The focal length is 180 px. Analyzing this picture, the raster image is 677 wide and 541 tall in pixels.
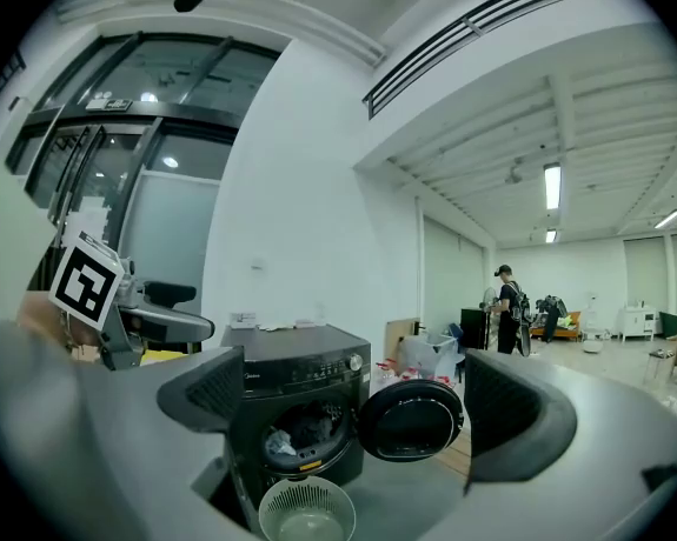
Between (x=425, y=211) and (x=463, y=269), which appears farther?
(x=463, y=269)

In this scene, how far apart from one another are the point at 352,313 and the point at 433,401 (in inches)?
44.36

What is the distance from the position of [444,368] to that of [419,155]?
7.959 feet

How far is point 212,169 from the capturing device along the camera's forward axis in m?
1.369

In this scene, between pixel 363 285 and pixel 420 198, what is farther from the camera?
pixel 420 198

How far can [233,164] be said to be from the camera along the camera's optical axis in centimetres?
116.5

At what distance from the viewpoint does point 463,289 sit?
3215mm

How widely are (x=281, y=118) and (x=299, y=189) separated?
0.805m

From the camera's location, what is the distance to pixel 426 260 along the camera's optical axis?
8.383ft

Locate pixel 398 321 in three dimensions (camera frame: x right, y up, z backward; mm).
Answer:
(693, -599, -1948)

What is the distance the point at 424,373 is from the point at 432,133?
242.7cm

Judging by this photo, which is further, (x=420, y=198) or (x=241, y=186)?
(x=420, y=198)

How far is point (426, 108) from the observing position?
91.7 centimetres

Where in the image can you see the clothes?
[283,440]

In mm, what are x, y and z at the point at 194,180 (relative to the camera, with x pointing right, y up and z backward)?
(-1340, 821, -1289)

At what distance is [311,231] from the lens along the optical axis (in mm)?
1488

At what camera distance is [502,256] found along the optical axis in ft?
13.341

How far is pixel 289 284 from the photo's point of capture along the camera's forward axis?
1.370 metres
